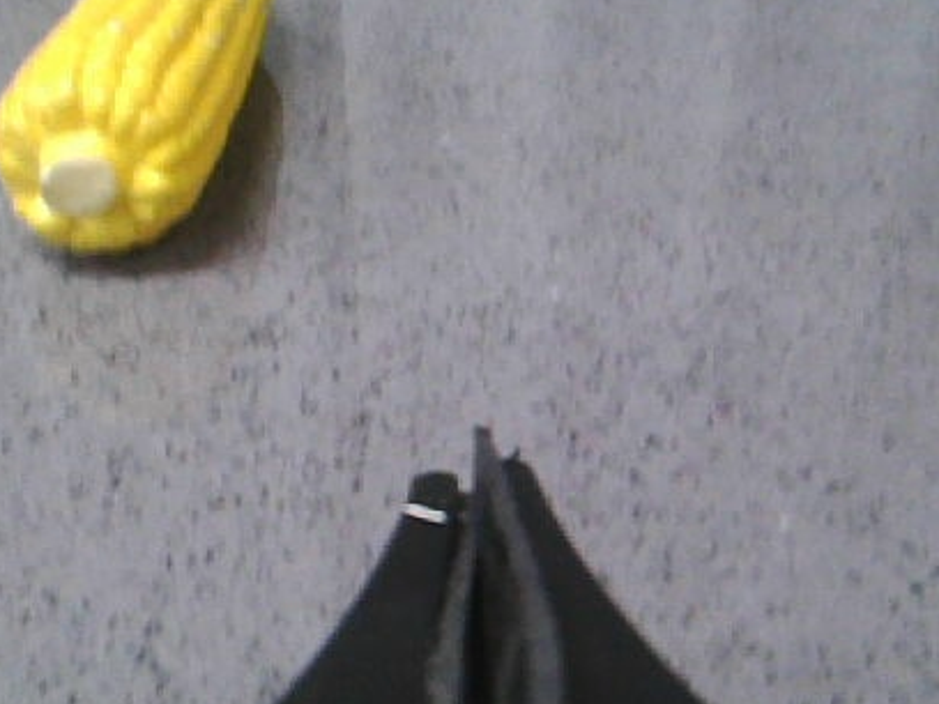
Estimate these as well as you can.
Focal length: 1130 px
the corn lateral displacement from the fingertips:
Left: 7.4 centimetres.
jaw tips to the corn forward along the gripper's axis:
14.7 centimetres.
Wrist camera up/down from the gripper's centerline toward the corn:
Up.
